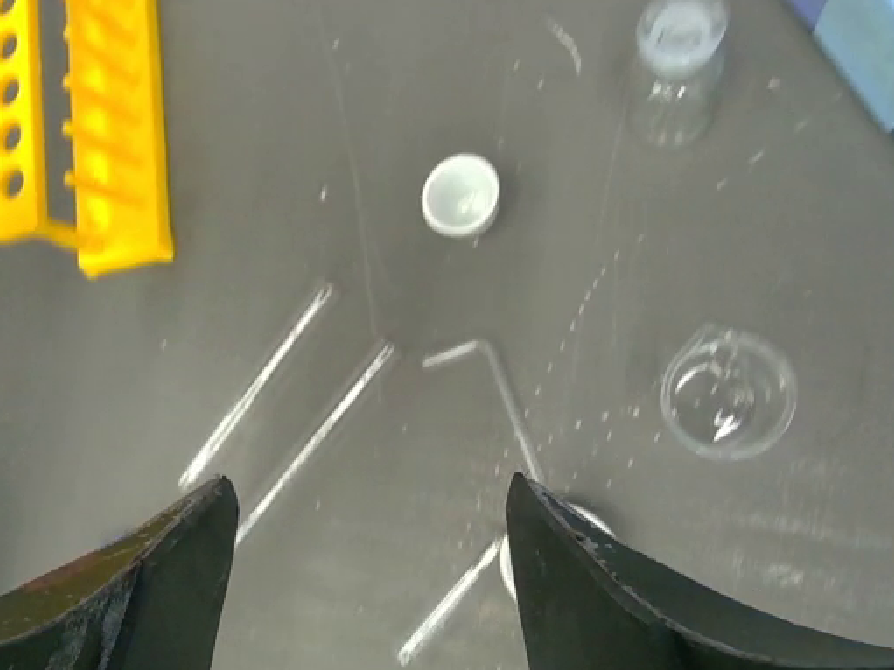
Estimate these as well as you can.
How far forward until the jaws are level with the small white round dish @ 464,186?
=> About 27.7 centimetres along the axis.
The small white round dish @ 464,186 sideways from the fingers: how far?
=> That's 5.0 centimetres right.
